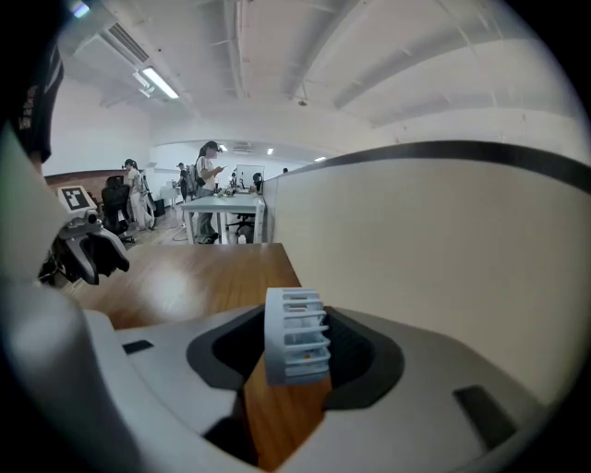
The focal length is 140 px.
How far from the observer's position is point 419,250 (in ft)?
0.274

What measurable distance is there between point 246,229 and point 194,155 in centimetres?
356.1

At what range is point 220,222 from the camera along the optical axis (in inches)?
88.54

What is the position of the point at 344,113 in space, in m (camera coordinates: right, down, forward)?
(1.416, -3.675, 3.207)

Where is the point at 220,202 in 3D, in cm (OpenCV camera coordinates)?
(-77.3, -34.0, 127.2)

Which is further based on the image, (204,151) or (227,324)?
(204,151)

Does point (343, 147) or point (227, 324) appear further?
point (343, 147)

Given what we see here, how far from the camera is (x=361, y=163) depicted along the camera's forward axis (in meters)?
0.143

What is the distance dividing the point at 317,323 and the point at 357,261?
0.299 feet

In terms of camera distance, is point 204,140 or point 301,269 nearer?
point 301,269

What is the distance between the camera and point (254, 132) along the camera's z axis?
10.255 feet

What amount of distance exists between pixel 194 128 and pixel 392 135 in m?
6.029

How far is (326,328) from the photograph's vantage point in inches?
3.14

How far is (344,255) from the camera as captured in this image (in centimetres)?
17.4

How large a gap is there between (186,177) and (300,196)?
2.072m

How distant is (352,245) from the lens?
6.35 inches

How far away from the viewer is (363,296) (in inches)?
5.41

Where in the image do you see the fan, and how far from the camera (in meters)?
[295,323], 0.083 meters
